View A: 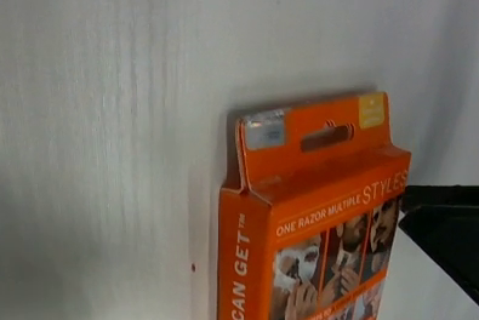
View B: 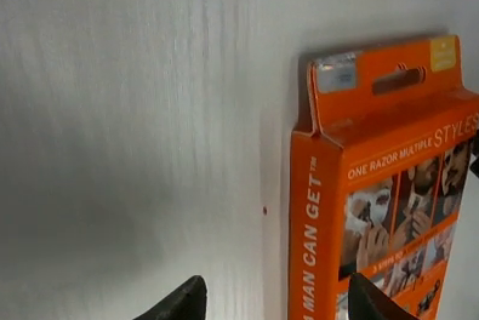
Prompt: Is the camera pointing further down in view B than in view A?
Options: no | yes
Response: yes

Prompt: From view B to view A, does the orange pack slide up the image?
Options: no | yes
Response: no

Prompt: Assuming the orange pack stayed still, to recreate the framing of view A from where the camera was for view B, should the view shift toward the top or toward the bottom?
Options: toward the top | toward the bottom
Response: toward the top

